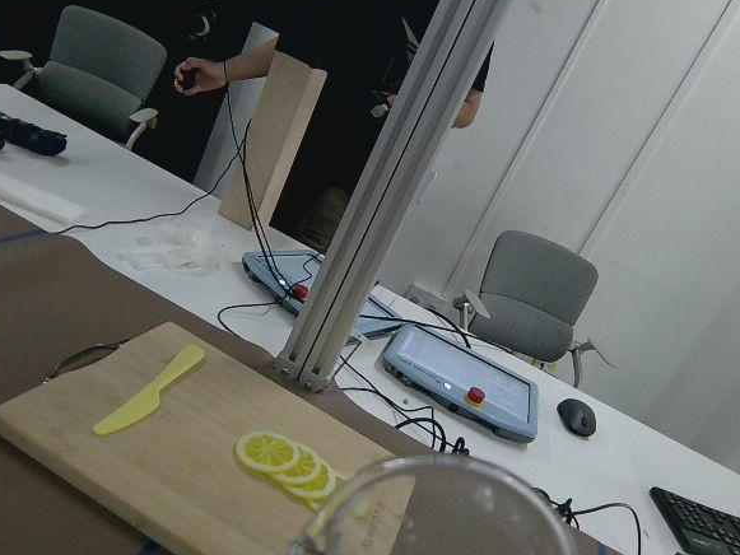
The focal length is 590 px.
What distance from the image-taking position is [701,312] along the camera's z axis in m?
2.410

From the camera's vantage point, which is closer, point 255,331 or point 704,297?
point 255,331

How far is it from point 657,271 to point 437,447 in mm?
1892

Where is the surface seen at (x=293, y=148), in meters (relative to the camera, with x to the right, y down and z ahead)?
(-0.176, -0.298, 1.357)

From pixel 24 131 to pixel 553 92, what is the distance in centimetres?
185.7

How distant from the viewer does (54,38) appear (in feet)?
8.269

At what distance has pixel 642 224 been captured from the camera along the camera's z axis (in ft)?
7.781

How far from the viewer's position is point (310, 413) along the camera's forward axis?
0.641 m

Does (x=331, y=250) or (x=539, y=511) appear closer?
(x=539, y=511)

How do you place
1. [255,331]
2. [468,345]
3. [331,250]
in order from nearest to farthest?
1. [331,250]
2. [255,331]
3. [468,345]

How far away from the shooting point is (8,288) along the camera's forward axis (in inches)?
25.44

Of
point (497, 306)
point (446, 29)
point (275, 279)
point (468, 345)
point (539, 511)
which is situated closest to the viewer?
point (539, 511)

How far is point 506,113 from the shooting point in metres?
2.388

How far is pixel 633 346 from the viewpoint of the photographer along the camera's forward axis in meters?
2.518

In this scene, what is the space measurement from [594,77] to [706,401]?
1.441m

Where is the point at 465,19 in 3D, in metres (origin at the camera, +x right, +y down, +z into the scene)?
(0.092, -0.248, 0.562)

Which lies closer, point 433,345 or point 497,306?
point 433,345

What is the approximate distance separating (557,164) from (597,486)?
5.422 ft

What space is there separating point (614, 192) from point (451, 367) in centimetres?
159.6

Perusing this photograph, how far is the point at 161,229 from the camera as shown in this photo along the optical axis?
3.689 ft

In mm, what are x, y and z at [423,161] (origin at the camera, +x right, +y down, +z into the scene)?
(55, -120, 603)

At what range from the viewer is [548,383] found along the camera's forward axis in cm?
130.9

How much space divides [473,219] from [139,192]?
5.109ft
